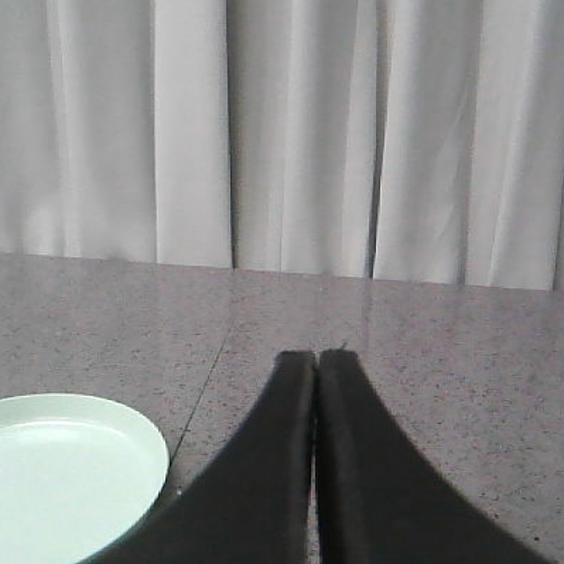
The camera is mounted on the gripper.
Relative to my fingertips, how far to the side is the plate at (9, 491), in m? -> Maybe 0.186 meters left.
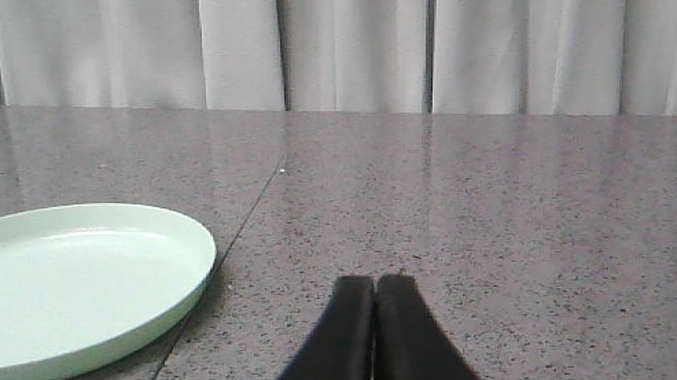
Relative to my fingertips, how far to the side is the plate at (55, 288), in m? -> Maybe 0.176 meters left.
